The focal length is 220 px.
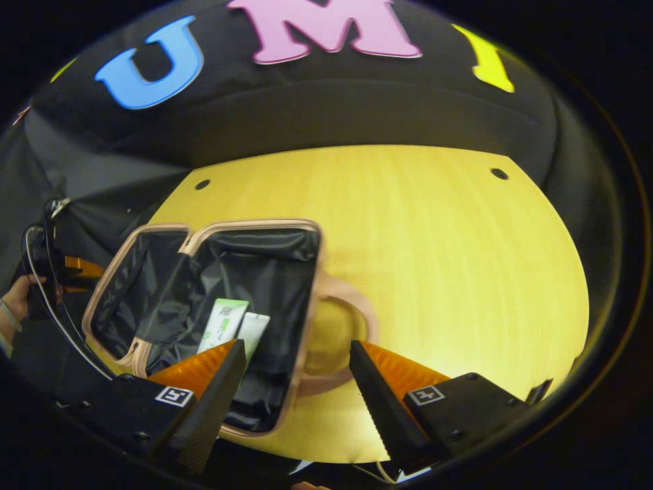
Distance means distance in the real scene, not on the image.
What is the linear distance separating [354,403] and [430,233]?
314 mm

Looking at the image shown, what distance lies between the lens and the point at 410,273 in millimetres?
306

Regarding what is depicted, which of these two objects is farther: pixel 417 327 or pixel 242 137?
pixel 242 137

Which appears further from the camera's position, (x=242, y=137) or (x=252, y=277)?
(x=242, y=137)

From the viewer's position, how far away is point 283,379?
20.5 cm

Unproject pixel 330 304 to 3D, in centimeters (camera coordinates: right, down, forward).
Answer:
(0.8, 9.1, 28.3)

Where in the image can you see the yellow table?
(441, 258)

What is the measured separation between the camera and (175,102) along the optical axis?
31.9 centimetres

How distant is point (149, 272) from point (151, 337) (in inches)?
6.83

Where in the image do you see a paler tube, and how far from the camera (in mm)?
(254, 327), 255 mm

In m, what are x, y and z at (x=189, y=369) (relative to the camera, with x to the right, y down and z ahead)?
(-0.073, 0.079, 0.083)

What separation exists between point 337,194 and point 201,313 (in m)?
0.351

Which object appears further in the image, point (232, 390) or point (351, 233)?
point (351, 233)

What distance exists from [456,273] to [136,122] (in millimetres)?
844

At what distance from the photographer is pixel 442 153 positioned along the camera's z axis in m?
0.494

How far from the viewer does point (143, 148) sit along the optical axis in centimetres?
42.4

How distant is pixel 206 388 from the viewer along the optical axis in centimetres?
6.9

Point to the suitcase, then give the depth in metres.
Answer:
[263,272], 0.318 metres

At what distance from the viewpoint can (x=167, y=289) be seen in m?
0.243

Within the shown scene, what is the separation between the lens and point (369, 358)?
115mm
